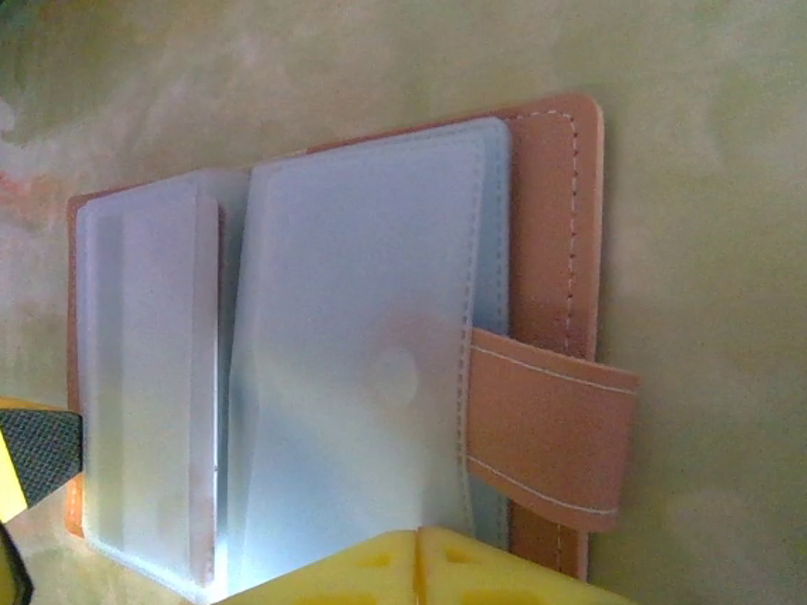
Q: Give the up/down error between the gripper's forward axis and the brown strap at x=550, y=416, measured in the wrist camera view. Give it in cm. A rough figure will do.
A: 3 centimeters up
Q: Is the target, the brown strap at x=550, y=416, left or right of where the fingers are?
A: Right
